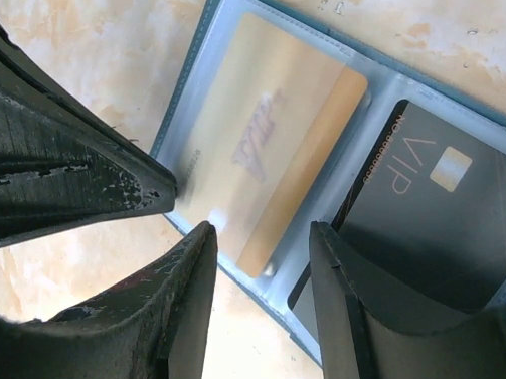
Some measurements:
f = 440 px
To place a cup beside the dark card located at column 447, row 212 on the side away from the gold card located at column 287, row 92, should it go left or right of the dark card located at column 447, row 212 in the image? right
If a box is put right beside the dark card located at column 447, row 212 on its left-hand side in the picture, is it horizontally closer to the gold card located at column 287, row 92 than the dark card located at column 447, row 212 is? yes
